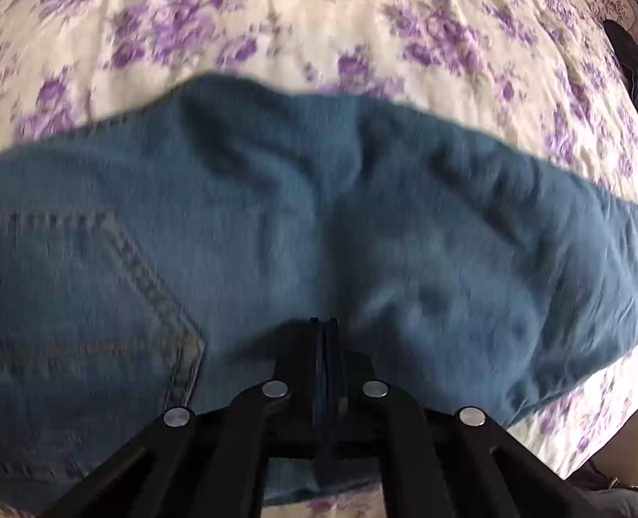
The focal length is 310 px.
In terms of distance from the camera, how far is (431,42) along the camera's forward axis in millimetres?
140

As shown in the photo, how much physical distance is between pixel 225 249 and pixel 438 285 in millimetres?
81

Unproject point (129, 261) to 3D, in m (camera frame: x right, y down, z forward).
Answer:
(-0.064, 0.001, 0.091)

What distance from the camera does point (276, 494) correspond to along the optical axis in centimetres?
10.1

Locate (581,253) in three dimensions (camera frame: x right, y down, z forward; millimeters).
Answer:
(148, -2, 128)

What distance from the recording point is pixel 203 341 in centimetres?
9.9

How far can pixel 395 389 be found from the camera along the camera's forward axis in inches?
2.98

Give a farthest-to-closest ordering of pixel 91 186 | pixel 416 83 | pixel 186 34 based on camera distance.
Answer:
1. pixel 416 83
2. pixel 186 34
3. pixel 91 186

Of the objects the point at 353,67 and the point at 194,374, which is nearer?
the point at 194,374

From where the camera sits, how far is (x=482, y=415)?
0.065 metres

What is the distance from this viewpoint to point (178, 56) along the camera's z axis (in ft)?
0.369

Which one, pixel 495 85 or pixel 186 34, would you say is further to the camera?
pixel 495 85

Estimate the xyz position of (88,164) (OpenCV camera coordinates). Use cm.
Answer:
(-8.2, -3.3, 8.4)

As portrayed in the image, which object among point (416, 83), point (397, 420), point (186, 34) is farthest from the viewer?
point (416, 83)

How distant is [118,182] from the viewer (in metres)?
0.090

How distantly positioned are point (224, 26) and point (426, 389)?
192 mm

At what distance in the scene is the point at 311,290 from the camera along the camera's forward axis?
111 millimetres

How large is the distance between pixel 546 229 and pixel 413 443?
0.125 meters

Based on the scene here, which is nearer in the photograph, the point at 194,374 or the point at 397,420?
the point at 397,420

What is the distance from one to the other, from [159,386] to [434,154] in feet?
0.448

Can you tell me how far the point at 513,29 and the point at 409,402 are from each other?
0.269m

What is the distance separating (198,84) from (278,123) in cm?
3.6

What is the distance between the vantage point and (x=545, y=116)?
0.155 metres
